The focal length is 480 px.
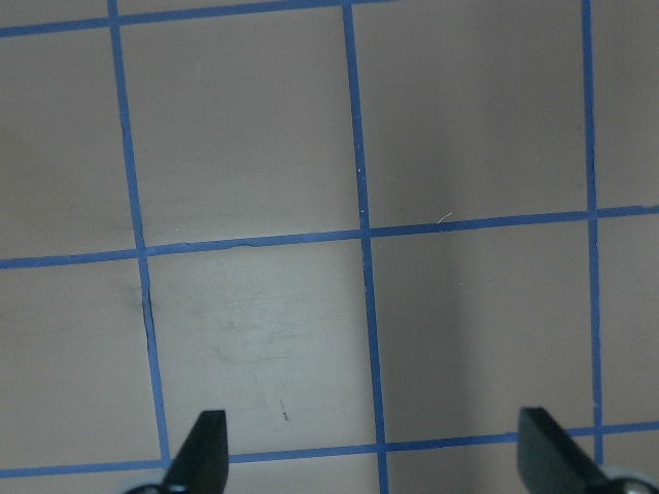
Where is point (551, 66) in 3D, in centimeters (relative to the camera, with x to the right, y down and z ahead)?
(22.4, -18.6, 49.0)

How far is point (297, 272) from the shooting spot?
51.2cm

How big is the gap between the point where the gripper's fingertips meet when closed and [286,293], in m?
0.360

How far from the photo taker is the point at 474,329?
0.516 meters

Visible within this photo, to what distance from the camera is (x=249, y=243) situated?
1.670ft

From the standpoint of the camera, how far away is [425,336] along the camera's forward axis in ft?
1.697

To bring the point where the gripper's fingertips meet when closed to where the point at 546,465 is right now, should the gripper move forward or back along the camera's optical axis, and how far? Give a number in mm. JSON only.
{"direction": "back", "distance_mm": 34}

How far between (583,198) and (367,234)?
23.1 cm

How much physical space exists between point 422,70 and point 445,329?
27.5cm

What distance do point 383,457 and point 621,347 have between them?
11.28 inches

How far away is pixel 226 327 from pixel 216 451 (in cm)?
39.6

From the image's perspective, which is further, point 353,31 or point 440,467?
point 440,467

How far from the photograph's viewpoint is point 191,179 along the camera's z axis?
504 millimetres

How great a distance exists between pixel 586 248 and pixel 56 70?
23.19 inches

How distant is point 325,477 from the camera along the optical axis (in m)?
0.533

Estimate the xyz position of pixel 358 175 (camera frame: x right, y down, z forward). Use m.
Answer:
(0.026, -0.075, 0.502)

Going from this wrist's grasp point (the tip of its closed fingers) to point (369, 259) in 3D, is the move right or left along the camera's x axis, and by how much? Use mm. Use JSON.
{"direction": "right", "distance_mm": 26}

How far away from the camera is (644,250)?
506mm

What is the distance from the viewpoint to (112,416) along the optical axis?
528mm

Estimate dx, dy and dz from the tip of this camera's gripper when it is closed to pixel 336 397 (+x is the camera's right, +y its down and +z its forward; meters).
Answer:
(-0.009, 0.109, 0.364)

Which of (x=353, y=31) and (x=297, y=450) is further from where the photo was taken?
(x=297, y=450)

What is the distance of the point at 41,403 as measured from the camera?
52.7cm

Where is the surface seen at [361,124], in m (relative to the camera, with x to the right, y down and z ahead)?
(0.029, -0.128, 0.497)

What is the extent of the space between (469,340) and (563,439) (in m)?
0.407

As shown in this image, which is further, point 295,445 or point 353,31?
point 295,445
